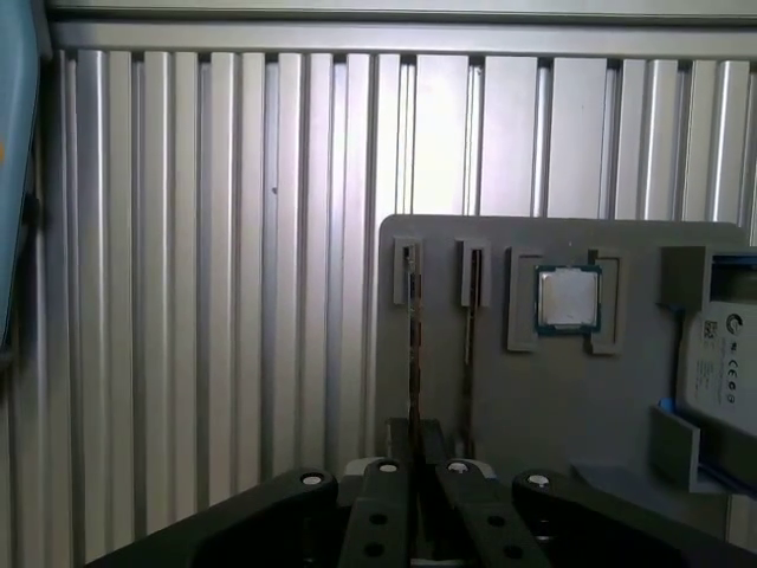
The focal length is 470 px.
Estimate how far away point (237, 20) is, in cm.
26.9
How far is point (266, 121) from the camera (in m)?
0.271
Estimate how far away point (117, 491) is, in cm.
28.6
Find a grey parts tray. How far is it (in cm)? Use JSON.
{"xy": [561, 401], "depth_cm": 26.8}
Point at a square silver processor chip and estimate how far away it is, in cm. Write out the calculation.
Location: (569, 289)
Endpoints: (568, 268), (568, 330)
Size in the image = 330 - 268 = 62 px
Actual size ≈ 3.4 cm
Depth = focal length · actual size / size in the image = 470 · 3.4 / 62 = 25.8 cm
